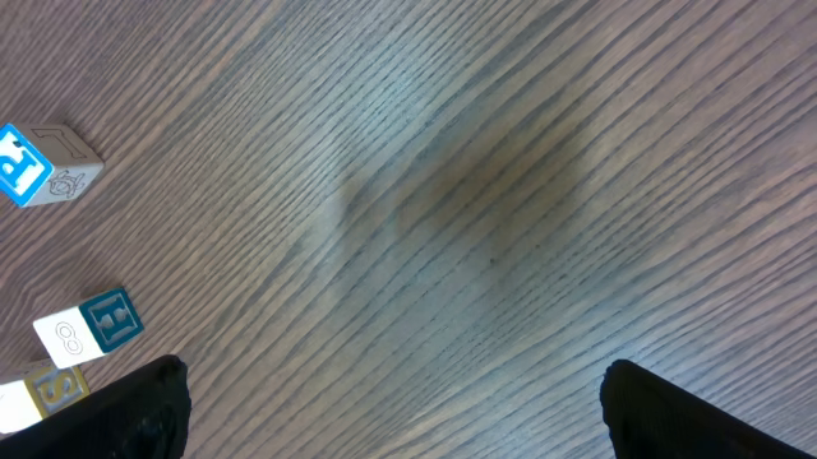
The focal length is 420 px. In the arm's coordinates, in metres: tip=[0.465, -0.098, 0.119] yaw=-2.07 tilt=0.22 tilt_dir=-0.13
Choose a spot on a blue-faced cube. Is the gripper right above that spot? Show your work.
Blue-faced cube: at (49, 163)
Spot straight below the gripper: (425, 242)
Offset right in the picture ≈ -0.186 m
Offset up in the picture ≈ 0.040 m
Picture right, in the arm's axes = (cos(yaw), sin(yaw)) = (cos(-2.07), sin(-2.07)) = (-0.479, -0.878)
Picture up, in the arm's axes = (-sin(yaw), cos(yaw)) = (0.878, -0.479)
Move = offset right * picture right + offset up * picture up = -0.186 * (-0.479, -0.878) + 0.040 * (0.878, -0.479) = (0.124, 0.144) m
New position = tip + move = (0.465, -0.098) + (0.124, 0.144) = (0.589, 0.046) m
Distance to move = sqrt(0.124^2 + 0.144^2) = 0.190 m
Lined up (within 0.02 m)? 0.190 >= 0.02, so no
